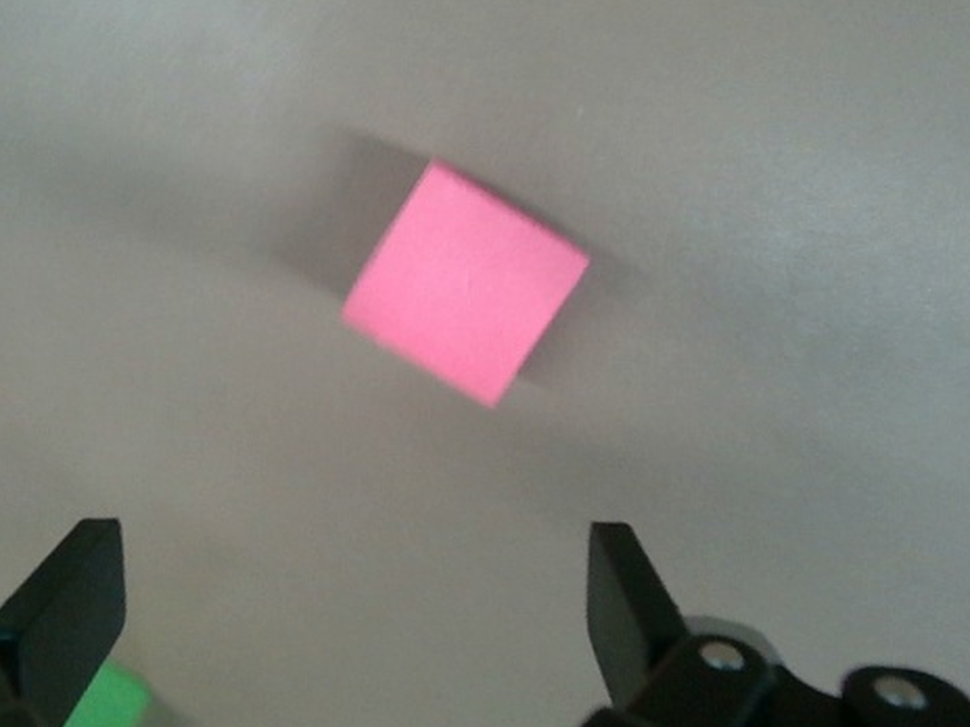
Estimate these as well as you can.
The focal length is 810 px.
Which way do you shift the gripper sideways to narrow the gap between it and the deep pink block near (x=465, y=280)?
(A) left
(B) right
B
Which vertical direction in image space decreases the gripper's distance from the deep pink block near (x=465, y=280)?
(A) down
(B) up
B
